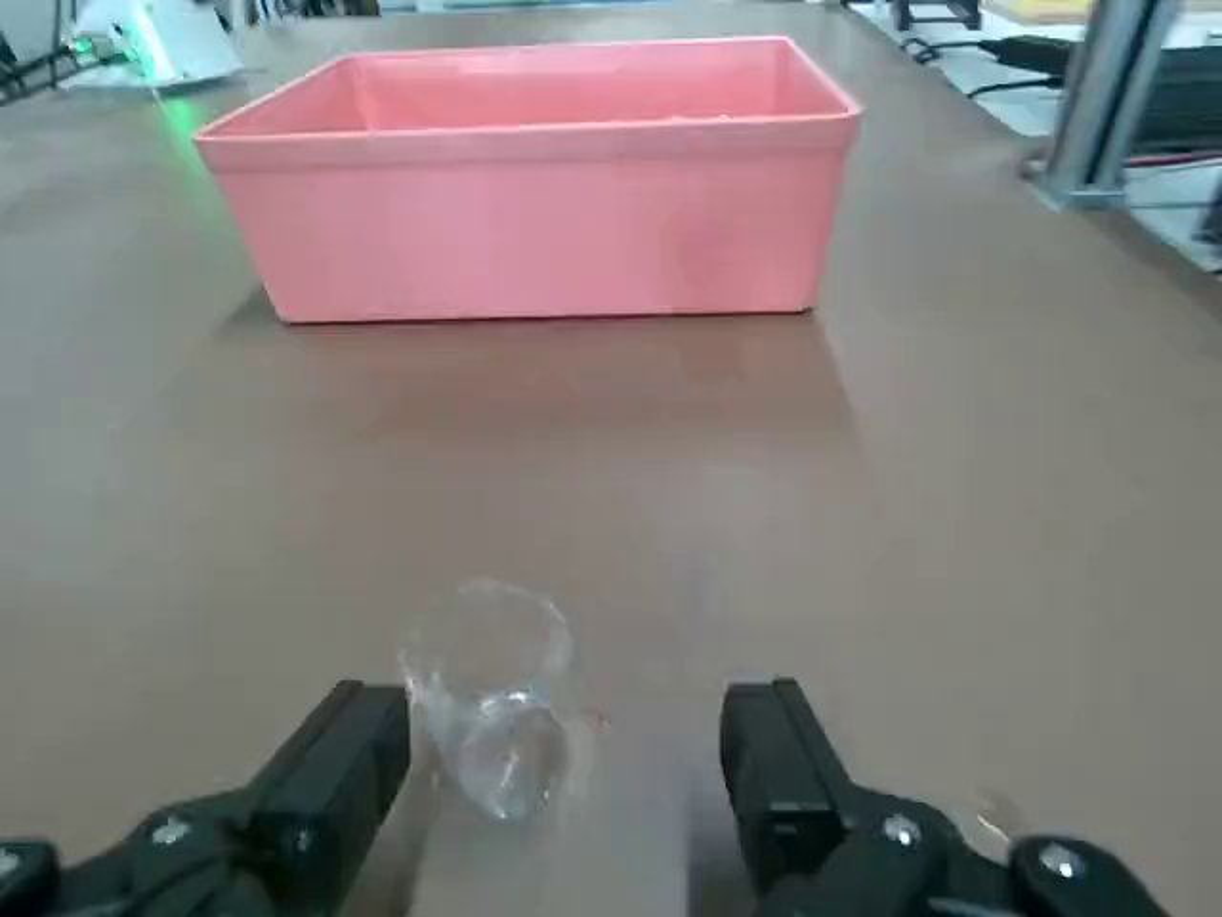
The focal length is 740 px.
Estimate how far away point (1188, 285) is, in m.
0.418
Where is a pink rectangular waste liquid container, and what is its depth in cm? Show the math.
Location: (537, 182)
Opposite edges: (219, 187), (843, 173)
Apparent span = √((843 - 219)² + (187 - 173)²) = 624 px
Physical span ≈ 30.4 cm
Depth = focal length · physical span / apparent span = 740 · 30.4 / 624 = 36.1 cm
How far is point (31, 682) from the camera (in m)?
0.229
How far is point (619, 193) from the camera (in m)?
0.357
